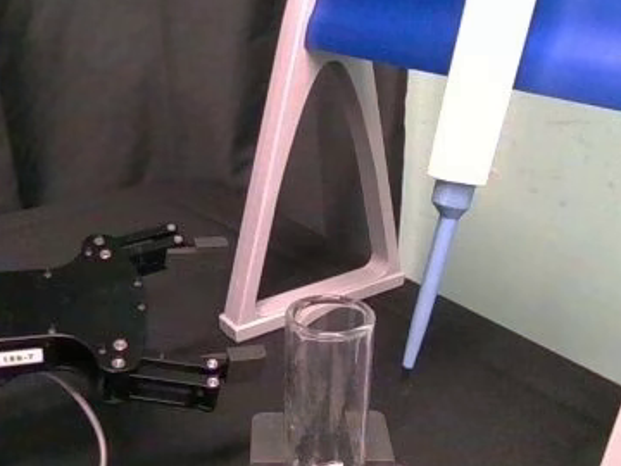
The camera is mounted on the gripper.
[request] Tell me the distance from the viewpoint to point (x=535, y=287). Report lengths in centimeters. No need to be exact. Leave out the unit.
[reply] 86
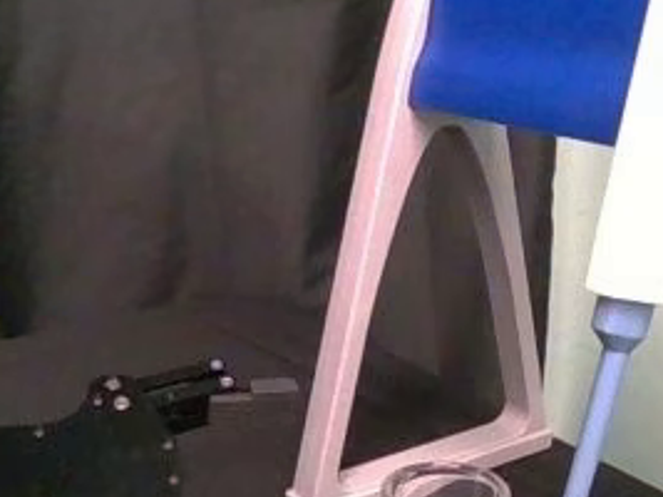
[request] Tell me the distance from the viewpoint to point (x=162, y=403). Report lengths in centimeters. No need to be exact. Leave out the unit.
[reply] 36
